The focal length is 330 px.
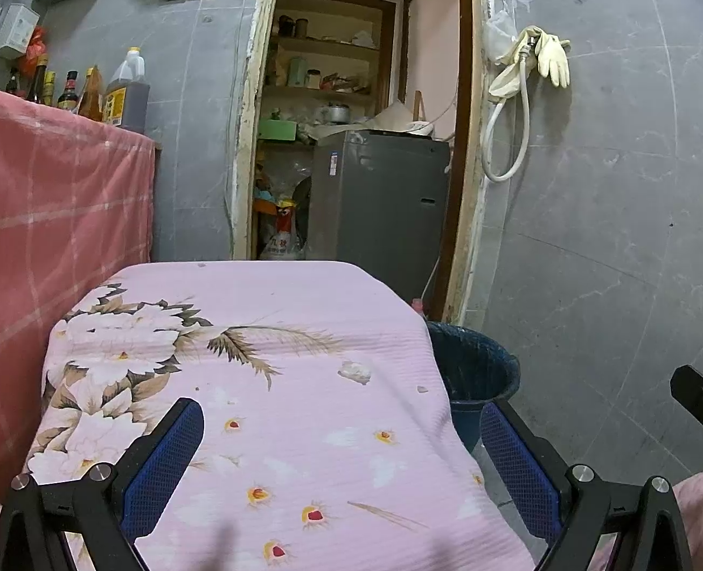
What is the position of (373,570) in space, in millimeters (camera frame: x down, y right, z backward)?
(132, 12, -111)

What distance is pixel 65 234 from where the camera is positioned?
11.86 inches

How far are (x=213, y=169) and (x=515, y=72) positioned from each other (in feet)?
2.998

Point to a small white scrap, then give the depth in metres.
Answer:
(354,371), 0.282 metres

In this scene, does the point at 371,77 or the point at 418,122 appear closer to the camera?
the point at 418,122

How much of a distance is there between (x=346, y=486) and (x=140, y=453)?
13.0cm

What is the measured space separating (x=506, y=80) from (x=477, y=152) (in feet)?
0.887

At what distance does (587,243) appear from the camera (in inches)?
27.31

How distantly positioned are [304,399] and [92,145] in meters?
0.465

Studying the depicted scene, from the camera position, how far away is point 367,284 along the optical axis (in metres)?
0.514

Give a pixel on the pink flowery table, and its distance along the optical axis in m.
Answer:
(283,483), 0.158 m

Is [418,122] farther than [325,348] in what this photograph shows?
Yes

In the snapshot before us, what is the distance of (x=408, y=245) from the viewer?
140.4 centimetres

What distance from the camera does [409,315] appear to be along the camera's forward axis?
404 millimetres

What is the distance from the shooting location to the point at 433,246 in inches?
56.91

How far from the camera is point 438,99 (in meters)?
1.453

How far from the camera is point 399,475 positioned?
0.173 metres

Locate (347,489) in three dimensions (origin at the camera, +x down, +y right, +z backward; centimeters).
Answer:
(11.4, -0.1, -16.0)

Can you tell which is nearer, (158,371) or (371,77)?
(158,371)
